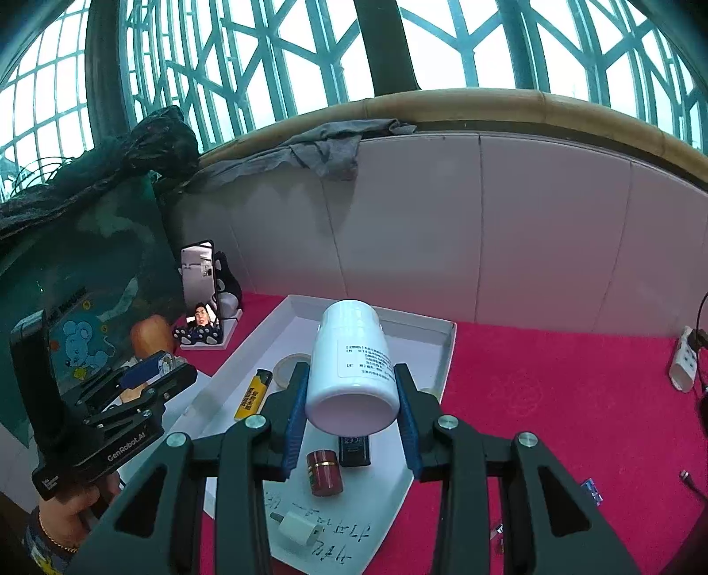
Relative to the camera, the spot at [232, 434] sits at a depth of 7.0 cm.
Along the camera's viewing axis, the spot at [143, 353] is 35.1 cm out.
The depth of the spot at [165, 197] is 45.1 cm.
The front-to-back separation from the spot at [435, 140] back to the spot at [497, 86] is 6.5 cm.
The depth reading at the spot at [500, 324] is 34.4 cm.
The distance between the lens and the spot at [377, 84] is 32.8 cm.
